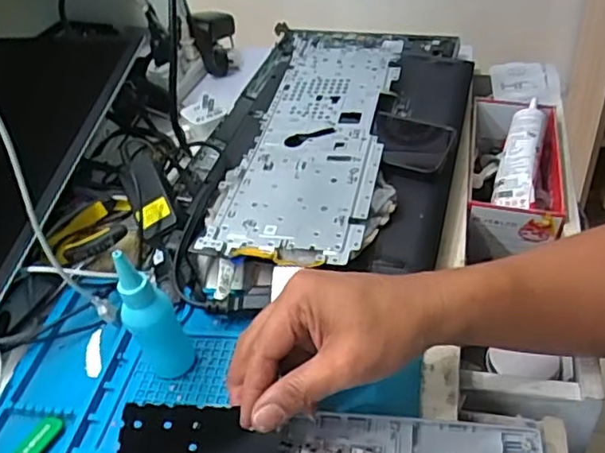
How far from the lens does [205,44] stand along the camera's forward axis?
83.9 centimetres

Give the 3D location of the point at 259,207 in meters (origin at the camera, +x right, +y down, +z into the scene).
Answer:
(-0.038, -0.017, 0.535)

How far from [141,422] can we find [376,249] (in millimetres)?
230

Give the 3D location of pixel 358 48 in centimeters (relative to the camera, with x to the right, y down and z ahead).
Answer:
(7.0, -22.1, 73.3)

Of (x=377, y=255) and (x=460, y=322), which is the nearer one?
(x=460, y=322)

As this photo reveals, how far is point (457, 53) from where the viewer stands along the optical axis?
29.84 inches

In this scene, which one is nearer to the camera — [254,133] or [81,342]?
[81,342]

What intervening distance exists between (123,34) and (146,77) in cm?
16.9

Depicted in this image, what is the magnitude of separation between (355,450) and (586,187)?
3.542 feet

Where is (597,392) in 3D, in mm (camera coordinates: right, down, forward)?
(220, 124, 432)

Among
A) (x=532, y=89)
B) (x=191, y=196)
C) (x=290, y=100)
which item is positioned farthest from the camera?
(x=532, y=89)

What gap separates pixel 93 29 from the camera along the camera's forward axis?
0.943 metres

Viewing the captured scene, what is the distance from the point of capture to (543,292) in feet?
1.246

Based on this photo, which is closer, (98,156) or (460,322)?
(460,322)

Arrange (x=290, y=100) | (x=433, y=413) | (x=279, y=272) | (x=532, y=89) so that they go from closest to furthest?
(x=433, y=413)
(x=279, y=272)
(x=290, y=100)
(x=532, y=89)

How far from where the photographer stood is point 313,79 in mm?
694

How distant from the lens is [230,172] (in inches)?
22.86

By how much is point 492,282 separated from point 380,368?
0.094m

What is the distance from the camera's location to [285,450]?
41.1 centimetres

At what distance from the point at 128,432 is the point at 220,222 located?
20.4cm

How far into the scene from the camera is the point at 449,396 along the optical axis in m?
0.427

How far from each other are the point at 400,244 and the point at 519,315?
0.472 ft

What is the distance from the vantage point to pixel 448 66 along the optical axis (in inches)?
27.14
